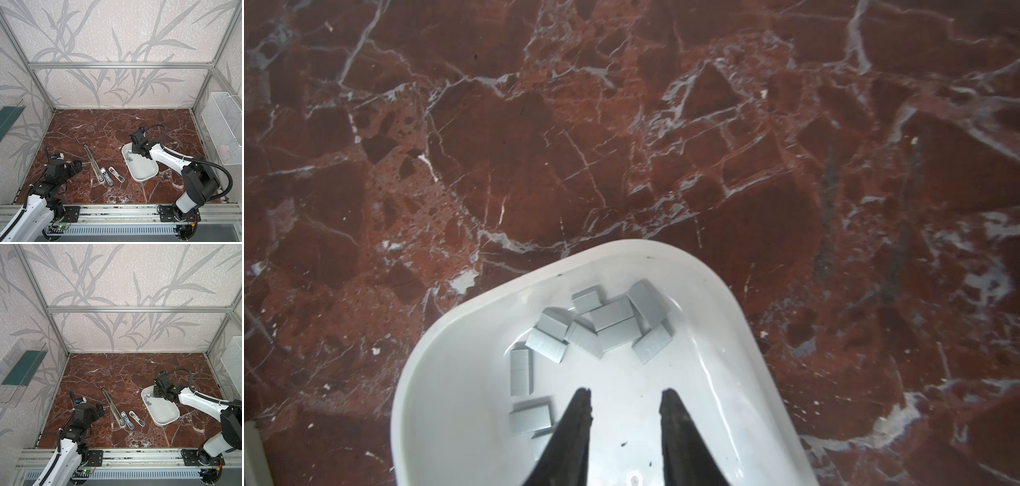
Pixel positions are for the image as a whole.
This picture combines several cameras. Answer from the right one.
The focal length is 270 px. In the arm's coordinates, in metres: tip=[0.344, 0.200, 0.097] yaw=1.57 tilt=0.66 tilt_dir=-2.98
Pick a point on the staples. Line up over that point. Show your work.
Staples: at (604, 324)
Where the gripper would land: (635, 354)
Error right in the picture ≈ -0.019 m
Error up in the picture ≈ 0.017 m
Picture right, in the arm's axes = (cos(yaw), sin(yaw)) = (cos(1.57), sin(1.57)) = (0.001, 1.000)
Picture up, in the arm's axes = (-sin(yaw), cos(yaw)) = (-1.000, 0.001)
Move = error right · picture right + error up · picture up = -0.019 · (0.001, 1.000) + 0.017 · (-1.000, 0.001) = (-0.017, -0.019) m
New position = tip + move = (0.344, 0.200) + (-0.017, -0.019) = (0.327, 0.181) m
Length of the move = √((-0.017)² + (-0.019)²) = 0.025 m
Lined up already (within 0.02 m)? 0.025 ≥ 0.02, so no
